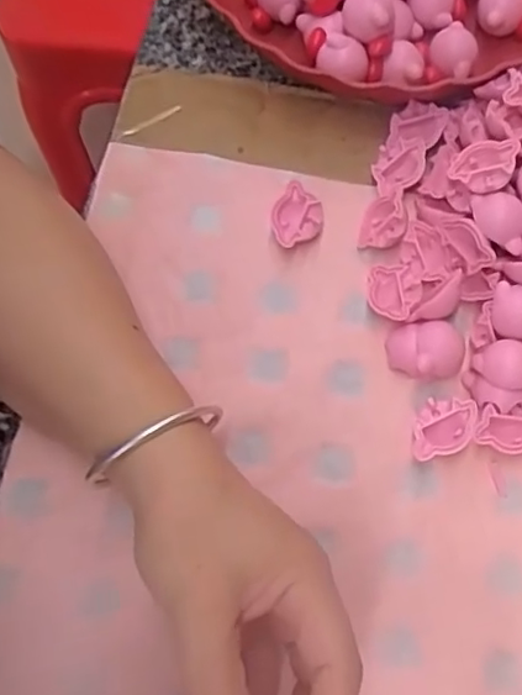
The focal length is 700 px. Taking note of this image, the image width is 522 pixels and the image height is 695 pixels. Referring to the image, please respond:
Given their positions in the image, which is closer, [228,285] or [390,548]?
[390,548]

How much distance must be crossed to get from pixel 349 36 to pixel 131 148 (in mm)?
137

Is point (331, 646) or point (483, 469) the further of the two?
point (483, 469)

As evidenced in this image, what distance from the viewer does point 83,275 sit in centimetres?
33.1

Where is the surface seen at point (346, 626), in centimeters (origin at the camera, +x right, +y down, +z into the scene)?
(3.2, 10.0, 25.3)

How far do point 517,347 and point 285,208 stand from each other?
0.470 ft

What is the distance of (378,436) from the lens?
0.35 metres

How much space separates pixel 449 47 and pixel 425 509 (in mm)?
260

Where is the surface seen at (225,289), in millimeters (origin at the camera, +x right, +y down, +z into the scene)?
(-16, -31, 376)

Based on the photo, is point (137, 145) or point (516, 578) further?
point (137, 145)

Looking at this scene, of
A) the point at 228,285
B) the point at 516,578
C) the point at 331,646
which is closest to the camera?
the point at 331,646

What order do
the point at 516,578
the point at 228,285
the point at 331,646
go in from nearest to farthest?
the point at 331,646 → the point at 516,578 → the point at 228,285

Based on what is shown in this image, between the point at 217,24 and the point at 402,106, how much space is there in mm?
130

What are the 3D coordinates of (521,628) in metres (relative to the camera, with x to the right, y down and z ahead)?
(0.125, 0.134, 0.322)

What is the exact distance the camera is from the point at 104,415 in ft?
0.98

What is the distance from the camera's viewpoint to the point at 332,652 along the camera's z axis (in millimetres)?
247

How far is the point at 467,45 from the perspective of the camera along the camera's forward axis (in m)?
0.38

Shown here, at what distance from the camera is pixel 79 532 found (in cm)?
34.7

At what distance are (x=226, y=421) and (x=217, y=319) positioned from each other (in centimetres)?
5.5

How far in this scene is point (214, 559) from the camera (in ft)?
0.84

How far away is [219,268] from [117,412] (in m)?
0.11

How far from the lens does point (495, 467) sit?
342 mm

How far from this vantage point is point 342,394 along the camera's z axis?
0.36m
